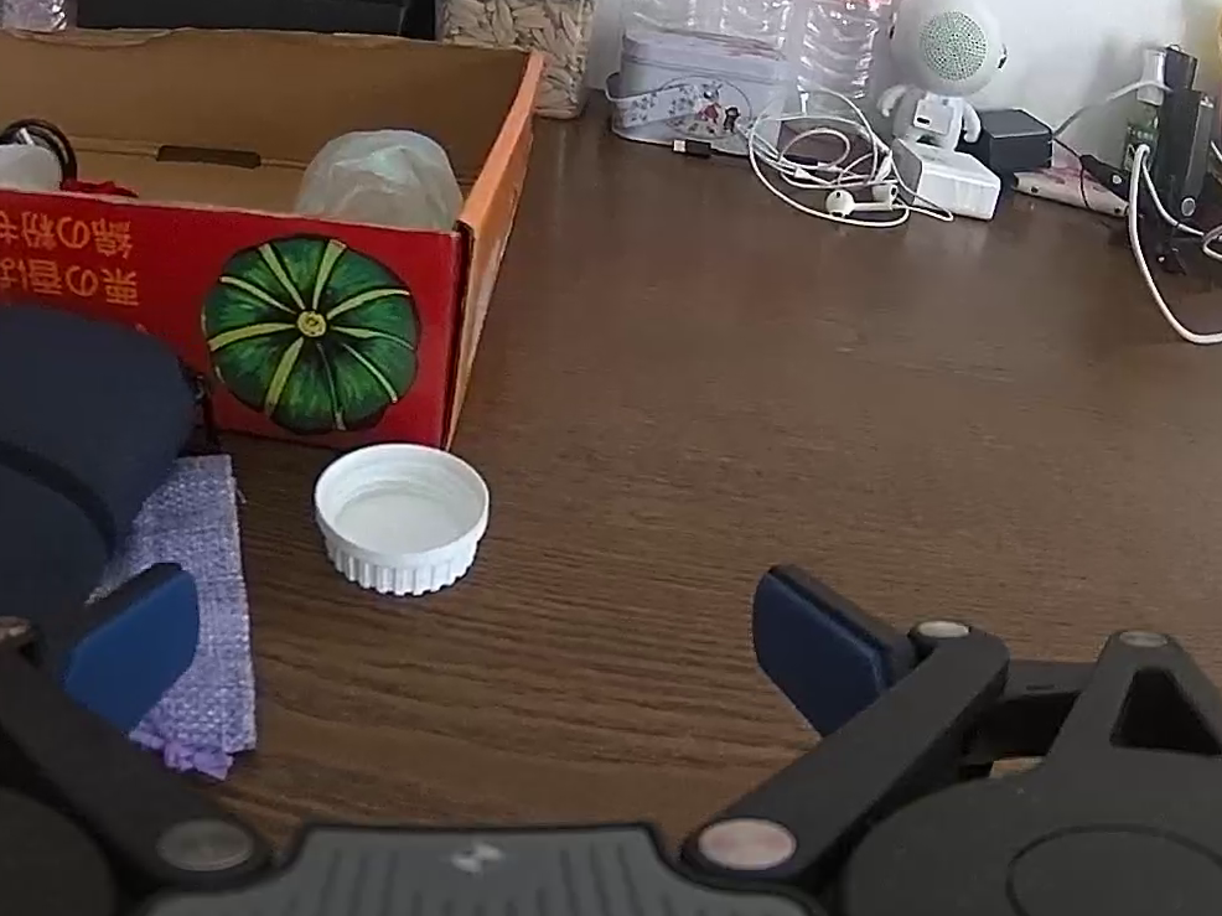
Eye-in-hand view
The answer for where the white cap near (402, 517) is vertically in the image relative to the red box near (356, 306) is down.
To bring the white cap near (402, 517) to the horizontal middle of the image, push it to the right.
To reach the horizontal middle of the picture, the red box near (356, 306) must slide right.
